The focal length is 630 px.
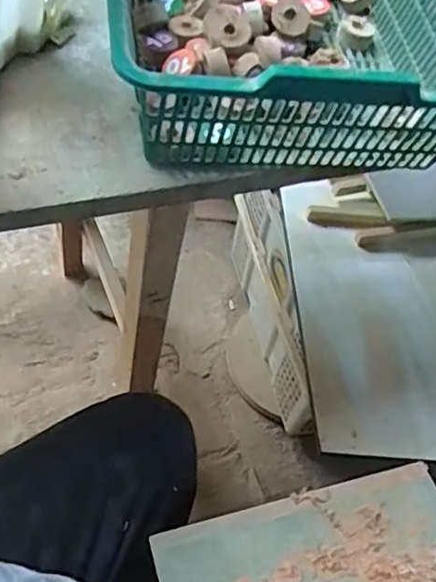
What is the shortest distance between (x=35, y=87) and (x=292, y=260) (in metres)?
0.62

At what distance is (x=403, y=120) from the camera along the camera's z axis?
1.216 feet

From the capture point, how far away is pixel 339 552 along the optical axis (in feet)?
1.60

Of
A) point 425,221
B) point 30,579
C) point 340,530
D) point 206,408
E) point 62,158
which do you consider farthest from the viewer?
point 206,408

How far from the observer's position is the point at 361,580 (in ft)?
1.57

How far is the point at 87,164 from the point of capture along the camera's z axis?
1.254ft

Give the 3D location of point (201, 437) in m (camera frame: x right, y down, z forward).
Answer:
(-0.031, 0.266, 1.132)

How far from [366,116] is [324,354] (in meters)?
0.54

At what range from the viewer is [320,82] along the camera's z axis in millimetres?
330

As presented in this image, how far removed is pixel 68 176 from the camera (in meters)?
0.37

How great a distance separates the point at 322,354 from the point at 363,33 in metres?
0.48

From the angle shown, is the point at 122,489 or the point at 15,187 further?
the point at 122,489

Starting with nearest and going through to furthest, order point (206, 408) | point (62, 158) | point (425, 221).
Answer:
point (62, 158)
point (425, 221)
point (206, 408)

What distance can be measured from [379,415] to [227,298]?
524 millimetres

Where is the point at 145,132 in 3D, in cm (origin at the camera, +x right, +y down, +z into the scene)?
(-4.2, -9.1, 36.1)

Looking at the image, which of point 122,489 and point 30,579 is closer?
point 30,579

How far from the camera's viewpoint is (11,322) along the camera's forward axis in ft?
3.89

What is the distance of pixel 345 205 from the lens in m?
1.04

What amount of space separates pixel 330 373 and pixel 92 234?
549 millimetres

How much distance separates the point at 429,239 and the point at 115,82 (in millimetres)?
735

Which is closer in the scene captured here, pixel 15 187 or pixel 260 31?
pixel 15 187

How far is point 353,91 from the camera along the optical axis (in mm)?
341

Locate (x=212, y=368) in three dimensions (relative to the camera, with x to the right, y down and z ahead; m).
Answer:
(-0.012, 0.147, 1.192)
